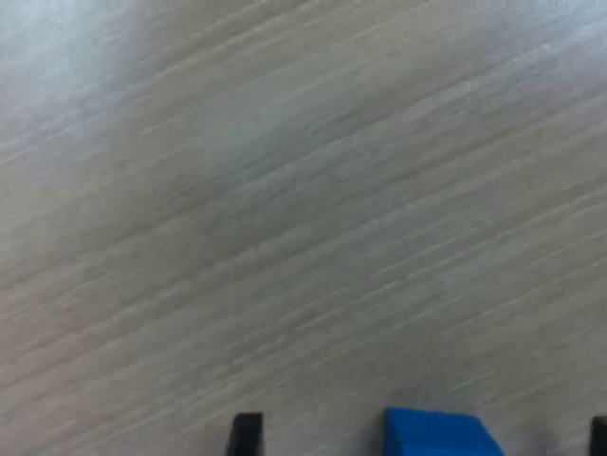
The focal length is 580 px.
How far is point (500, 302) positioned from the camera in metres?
0.163

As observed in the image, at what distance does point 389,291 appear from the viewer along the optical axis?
0.162 meters

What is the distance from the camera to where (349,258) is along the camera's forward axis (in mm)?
162

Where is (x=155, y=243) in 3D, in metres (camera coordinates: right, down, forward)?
(-0.041, 0.004, 0.162)

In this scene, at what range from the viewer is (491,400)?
0.164 m

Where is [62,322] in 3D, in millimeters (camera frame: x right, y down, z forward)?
(-67, 26, 163)

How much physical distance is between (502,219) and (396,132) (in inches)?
1.49

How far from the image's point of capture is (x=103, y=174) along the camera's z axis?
6.31 inches

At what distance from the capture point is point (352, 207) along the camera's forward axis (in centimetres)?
16.1

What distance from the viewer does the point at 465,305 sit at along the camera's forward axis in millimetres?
163

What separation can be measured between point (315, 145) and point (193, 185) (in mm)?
36

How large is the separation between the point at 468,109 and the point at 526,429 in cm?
9.1

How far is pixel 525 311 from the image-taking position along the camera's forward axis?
0.534 ft

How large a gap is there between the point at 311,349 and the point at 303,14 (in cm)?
9.2

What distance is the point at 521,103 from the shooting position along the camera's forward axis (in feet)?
0.522

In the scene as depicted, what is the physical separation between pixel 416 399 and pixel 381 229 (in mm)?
49

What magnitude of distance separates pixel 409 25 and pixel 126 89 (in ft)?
0.258

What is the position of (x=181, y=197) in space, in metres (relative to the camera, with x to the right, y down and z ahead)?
(-0.034, -0.009, 0.161)
